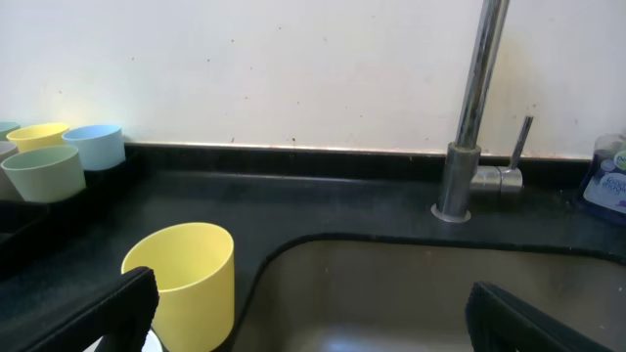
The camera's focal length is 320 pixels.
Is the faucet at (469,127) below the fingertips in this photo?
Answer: no
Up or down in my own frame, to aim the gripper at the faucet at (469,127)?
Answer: down
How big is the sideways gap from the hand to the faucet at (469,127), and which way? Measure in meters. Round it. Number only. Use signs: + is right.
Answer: +0.17
